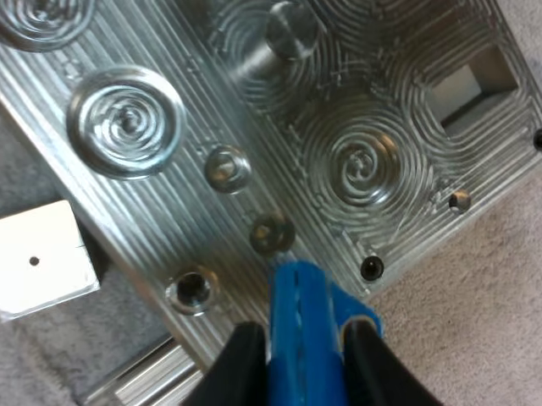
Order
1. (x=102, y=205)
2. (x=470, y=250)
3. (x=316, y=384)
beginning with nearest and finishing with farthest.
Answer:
(x=316, y=384) → (x=102, y=205) → (x=470, y=250)

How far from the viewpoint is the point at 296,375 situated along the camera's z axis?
0.314 feet

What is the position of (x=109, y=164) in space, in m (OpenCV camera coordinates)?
(-0.060, -0.017, 0.184)

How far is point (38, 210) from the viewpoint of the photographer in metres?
0.20

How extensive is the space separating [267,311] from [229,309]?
0.050 feet

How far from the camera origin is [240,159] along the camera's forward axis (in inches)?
7.60

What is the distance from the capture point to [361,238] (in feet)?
0.69

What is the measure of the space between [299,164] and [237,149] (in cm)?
2.5

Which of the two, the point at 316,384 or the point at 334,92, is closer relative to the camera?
the point at 316,384

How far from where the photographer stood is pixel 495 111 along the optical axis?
0.22 m

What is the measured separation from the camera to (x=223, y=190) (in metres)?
0.19

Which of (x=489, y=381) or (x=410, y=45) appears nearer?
(x=410, y=45)

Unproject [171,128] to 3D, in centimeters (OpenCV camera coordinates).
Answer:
(-3.9, -3.0, 18.7)

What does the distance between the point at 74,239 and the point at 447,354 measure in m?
0.21

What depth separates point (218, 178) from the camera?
0.19 meters

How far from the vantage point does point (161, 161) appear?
0.19m

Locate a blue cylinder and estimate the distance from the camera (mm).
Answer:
(301, 329), 111 mm
